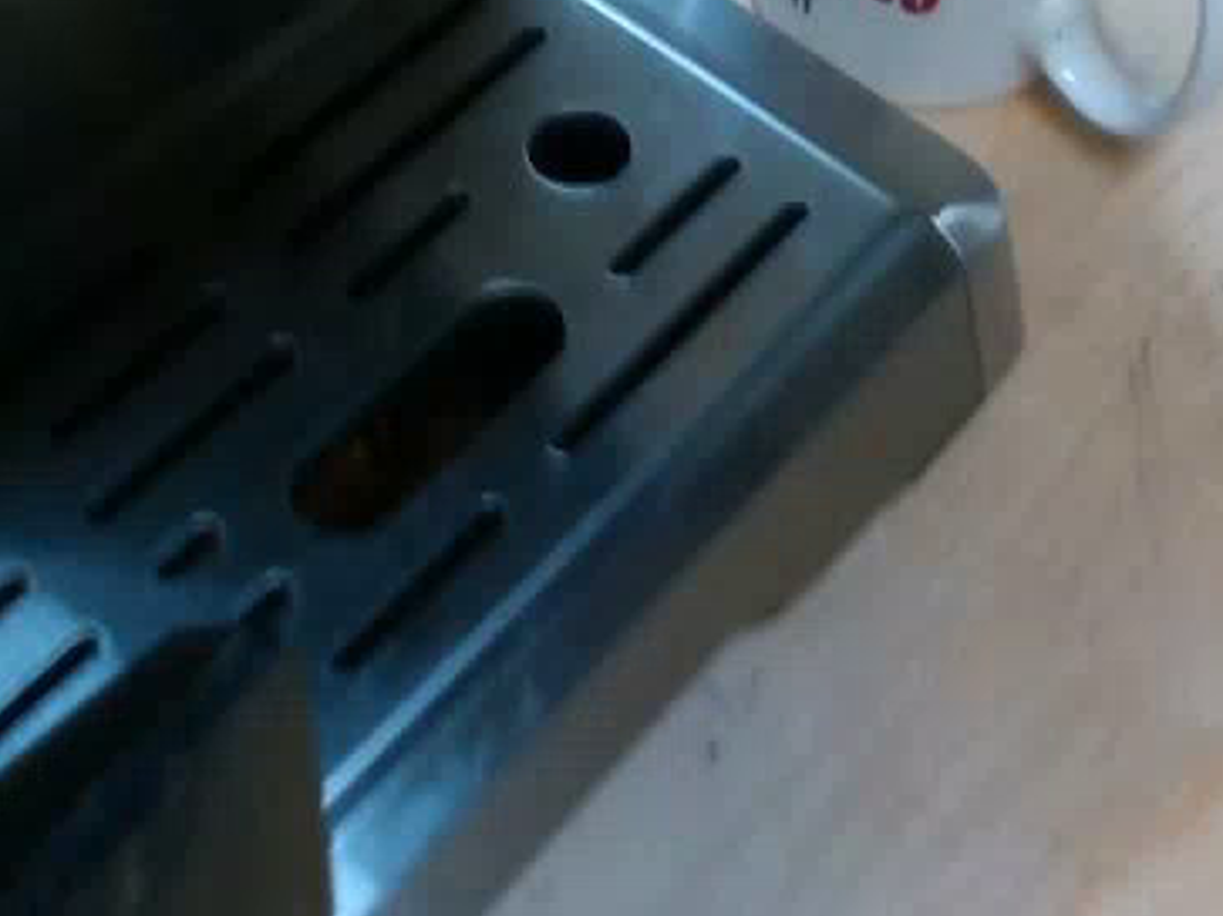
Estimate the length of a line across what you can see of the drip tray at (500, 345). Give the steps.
Actual size ≈ 13.2 cm
Edges: (38, 230), (595, 773)
Size in pixels = sqrt((595 - 38)^2 + (773 - 230)^2) = 778 px
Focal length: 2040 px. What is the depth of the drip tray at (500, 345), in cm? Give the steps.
Depth = focal length * actual size / size in pixels = 2040 * 13.2 / 778 = 34.6 cm
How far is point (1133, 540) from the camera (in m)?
0.401
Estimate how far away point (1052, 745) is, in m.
0.375
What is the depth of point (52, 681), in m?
0.307
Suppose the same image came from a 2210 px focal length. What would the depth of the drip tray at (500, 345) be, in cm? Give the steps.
Depth = focal length * actual size / size in pixels = 2210 * 13.2 / 778 = 37.5 cm
